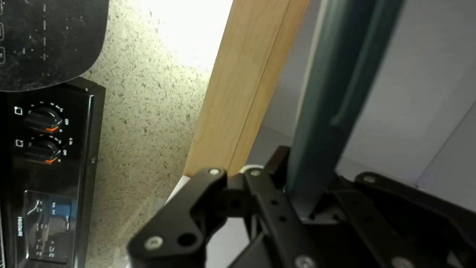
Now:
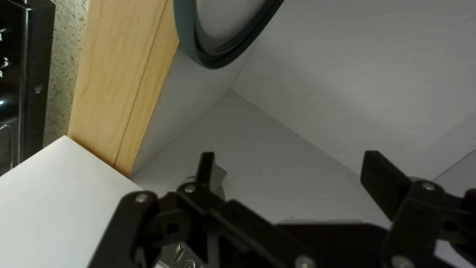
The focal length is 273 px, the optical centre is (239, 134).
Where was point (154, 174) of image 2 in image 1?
hidden
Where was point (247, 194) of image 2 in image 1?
hidden
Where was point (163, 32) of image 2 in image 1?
[260, 90]
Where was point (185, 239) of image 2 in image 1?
on the gripper
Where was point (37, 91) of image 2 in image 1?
[92, 161]
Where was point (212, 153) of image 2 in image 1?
on the gripper
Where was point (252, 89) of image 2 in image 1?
[277, 120]
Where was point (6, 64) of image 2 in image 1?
[70, 143]
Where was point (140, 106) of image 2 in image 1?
[244, 140]
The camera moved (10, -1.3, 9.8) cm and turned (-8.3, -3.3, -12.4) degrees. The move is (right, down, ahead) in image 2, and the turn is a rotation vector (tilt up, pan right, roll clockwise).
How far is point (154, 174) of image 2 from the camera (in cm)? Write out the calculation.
Same point in image 1: hidden, so can't triangulate
Depth by eye ≈ 28.3 cm
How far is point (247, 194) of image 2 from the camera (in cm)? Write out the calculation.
Same point in image 1: hidden, so can't triangulate
Depth by eye ≈ 35.0 cm
